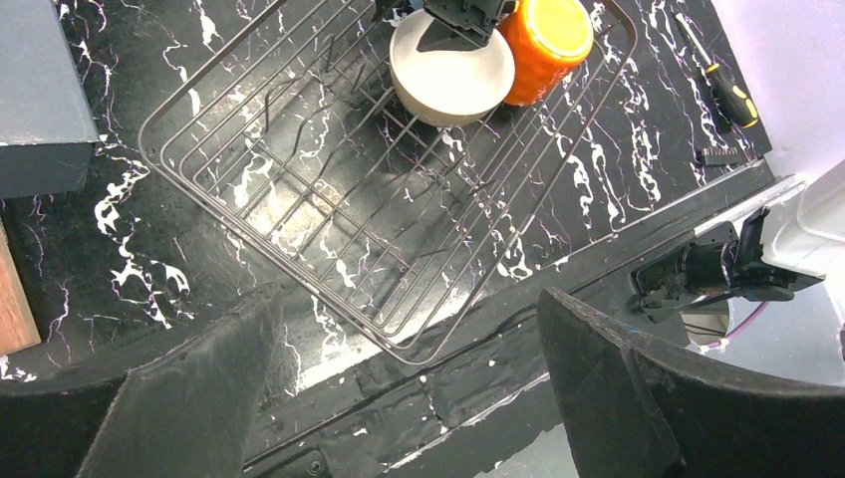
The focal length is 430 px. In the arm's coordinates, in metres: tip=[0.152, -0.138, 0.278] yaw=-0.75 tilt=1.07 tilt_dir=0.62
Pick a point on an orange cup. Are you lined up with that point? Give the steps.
Orange cup: at (543, 45)
Where the gripper would land if lowered vertically: (310, 304)
Gap right in the image ≈ 0.182 m
Gap up in the image ≈ 0.234 m
Image right, in the arm's axes = (cos(yaw), sin(yaw)) = (cos(-0.75), sin(-0.75)) = (0.732, -0.682)
Image up, in the arm's axes = (-sin(yaw), cos(yaw)) = (0.682, 0.732)
Move = gap right * image right + gap up * image up = 0.182 * (0.732, -0.682) + 0.234 * (0.682, 0.732) = (0.293, 0.047) m
New position = tip + move = (0.152, -0.138) + (0.293, 0.047) = (0.445, -0.091) m
Distance to move = sqrt(0.293^2 + 0.047^2) = 0.297 m
Lined up (within 0.02 m)? 0.297 >= 0.02, so no
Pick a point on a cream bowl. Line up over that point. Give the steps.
Cream bowl: at (453, 75)
Where the gripper would land if lowered vertically: (310, 304)
Gap right in the image ≈ 0.103 m
Gap up in the image ≈ 0.199 m
Image right, in the arm's axes = (cos(yaw), sin(yaw)) = (cos(-0.75), sin(-0.75)) = (0.732, -0.682)
Image up, in the arm's axes = (-sin(yaw), cos(yaw)) = (0.682, 0.732)
Move = gap right * image right + gap up * image up = 0.103 * (0.732, -0.682) + 0.199 * (0.682, 0.732) = (0.211, 0.075) m
New position = tip + move = (0.152, -0.138) + (0.211, 0.075) = (0.363, -0.063) m
Distance to move = sqrt(0.211^2 + 0.075^2) = 0.224 m
Lined up to begin with (within 0.02 m)? 0.224 >= 0.02, so no
